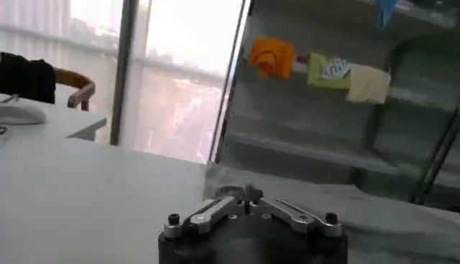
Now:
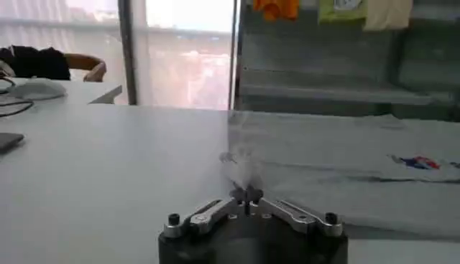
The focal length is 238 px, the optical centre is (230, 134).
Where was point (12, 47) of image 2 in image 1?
[1, 54]
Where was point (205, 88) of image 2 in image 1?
[191, 124]
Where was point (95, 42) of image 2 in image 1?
[89, 62]
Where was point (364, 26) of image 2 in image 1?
[347, 96]
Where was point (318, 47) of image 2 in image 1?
[304, 105]
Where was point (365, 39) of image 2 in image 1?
[347, 105]
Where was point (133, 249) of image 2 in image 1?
out of view
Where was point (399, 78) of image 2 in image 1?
[375, 146]
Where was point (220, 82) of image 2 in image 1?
[207, 121]
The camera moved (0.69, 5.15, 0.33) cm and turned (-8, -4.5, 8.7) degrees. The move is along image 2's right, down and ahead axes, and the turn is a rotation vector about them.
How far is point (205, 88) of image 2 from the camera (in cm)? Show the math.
Same point in image 1: (191, 124)
Lens distortion: small
With the camera's turn undone = (191, 124) rotated by (8, 4.5, -8.7) degrees = (206, 95)
Shift in y = 95 - 88 = 7 px, too small to triangulate
Estimated depth ≈ 165.1 cm
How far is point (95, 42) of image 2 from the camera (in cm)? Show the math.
Same point in image 1: (89, 62)
Lens distortion: small
With the camera's turn undone = (89, 62) rotated by (8, 4.5, -8.7) degrees = (96, 50)
Shift in y = 50 - 42 = 8 px, too small to triangulate
Estimated depth ≈ 158.5 cm
